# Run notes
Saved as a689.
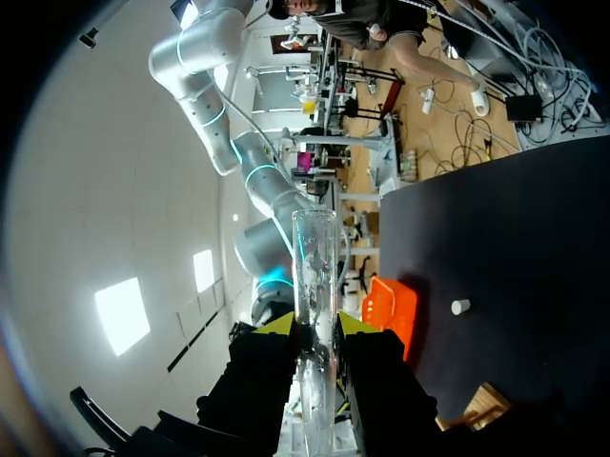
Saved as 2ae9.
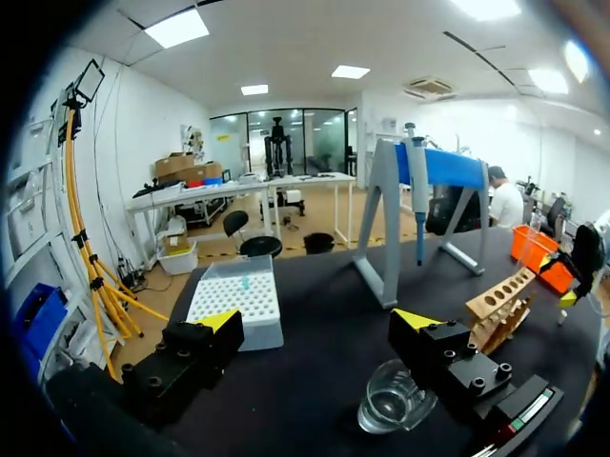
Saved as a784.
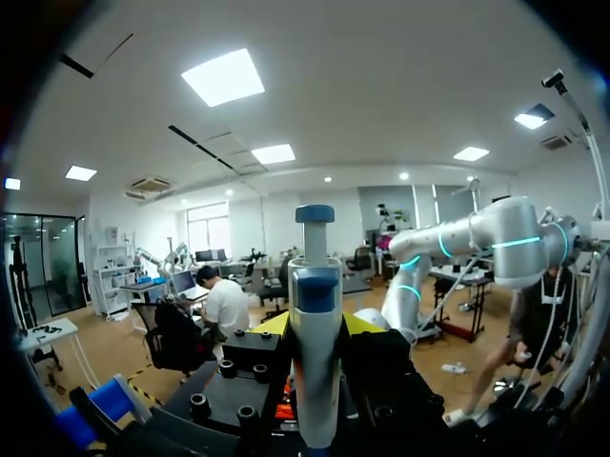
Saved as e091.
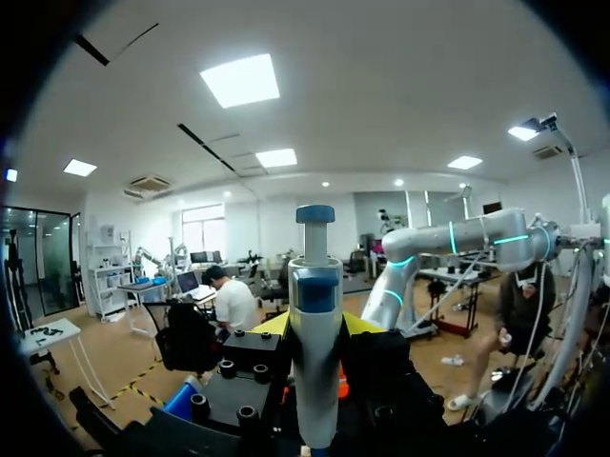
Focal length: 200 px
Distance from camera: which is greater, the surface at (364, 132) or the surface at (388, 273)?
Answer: The surface at (364, 132)
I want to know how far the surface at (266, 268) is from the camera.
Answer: Approx. 14.0 ft
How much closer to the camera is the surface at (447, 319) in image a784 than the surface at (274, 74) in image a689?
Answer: 8.7 ft
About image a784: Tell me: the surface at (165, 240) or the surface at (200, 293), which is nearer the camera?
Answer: The surface at (200, 293)
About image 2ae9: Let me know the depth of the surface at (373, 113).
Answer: Approx. 13.2 ft
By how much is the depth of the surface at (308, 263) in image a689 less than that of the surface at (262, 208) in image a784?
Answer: 16.9 ft
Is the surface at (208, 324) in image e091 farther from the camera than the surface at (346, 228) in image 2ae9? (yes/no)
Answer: No
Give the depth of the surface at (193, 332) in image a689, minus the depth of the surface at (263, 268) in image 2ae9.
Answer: 6.2 ft
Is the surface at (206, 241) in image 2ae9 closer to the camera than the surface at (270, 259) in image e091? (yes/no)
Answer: Yes
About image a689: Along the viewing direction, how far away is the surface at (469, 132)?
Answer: Approx. 2.8 ft
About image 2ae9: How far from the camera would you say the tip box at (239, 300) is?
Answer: Approx. 0.8 ft
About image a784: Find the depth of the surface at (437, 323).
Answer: Approx. 6.7 ft
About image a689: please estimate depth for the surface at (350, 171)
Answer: Approx. 13.1 ft
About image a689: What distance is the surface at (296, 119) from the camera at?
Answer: Approx. 16.6 ft
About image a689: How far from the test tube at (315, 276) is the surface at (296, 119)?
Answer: Approx. 19.9 ft
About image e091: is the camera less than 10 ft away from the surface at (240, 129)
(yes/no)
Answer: Yes
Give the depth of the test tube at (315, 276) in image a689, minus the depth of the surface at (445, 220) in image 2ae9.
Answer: -3.9 ft
